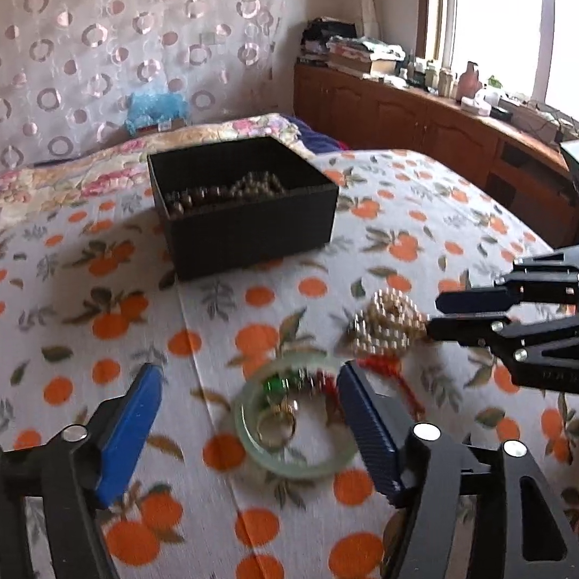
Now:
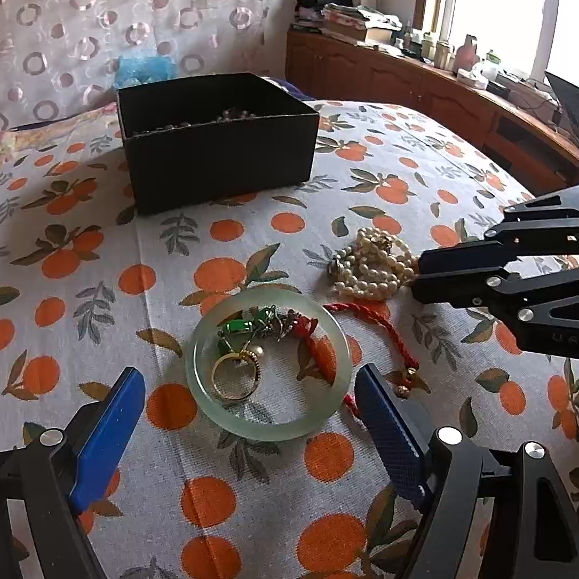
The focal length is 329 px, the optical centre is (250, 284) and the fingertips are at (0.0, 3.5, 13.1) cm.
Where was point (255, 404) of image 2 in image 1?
[293, 448]
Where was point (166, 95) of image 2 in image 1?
[193, 159]
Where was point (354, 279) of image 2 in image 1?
[370, 339]
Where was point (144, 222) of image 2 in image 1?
[185, 288]
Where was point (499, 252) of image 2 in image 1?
[504, 298]
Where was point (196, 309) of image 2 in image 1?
[239, 370]
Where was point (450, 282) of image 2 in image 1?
[458, 325]
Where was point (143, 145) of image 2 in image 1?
[184, 224]
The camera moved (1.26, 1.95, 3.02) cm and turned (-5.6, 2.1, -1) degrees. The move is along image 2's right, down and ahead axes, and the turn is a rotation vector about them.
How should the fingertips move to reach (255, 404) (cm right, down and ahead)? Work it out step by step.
In image 1: (293, 448)
Lens distortion: too large to triangulate
Depth by eye ≈ 13.1 cm
Right of the camera ≈ 0.2 cm
Down from the camera ≈ 5.0 cm
Offset = (right, down, depth) - fingertips = (0.2, 5.0, 13.1) - (0.0, 3.5, 13.1) = (0.2, 1.5, 0.0) cm
Would closing now pinch that exact spot? maybe
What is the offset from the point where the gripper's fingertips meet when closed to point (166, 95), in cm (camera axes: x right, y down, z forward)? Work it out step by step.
In image 1: (193, 159)
Lens distortion: too large to triangulate
Depth by eye ≈ 25.3 cm
Right of the camera ≈ -7.5 cm
Down from the camera ≈ -17.0 cm
Offset = (right, down, depth) - fingertips = (-7.5, -17.0, 25.3) - (0.0, 3.5, 13.1) = (-7.5, -20.5, 12.2) cm
Would closing now pinch that exact spot? no
